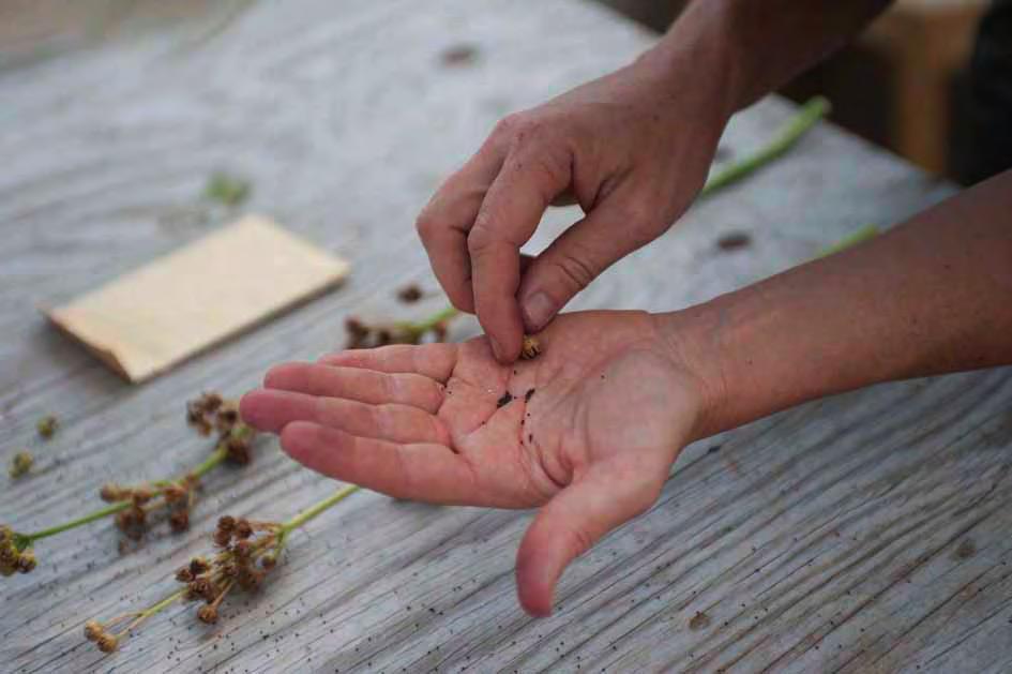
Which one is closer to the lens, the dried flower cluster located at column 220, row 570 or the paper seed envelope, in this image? The dried flower cluster
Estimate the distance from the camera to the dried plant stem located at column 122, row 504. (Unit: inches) 22.0 inches
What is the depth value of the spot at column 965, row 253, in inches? 20.9 inches
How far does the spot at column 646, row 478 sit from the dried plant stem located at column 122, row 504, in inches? 7.9 inches
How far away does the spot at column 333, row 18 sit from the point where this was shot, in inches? 34.9 inches
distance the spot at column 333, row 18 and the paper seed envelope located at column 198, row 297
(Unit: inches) 10.8 inches
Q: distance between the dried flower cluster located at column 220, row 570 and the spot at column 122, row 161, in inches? 12.5 inches
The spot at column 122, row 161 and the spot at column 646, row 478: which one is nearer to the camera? The spot at column 646, row 478
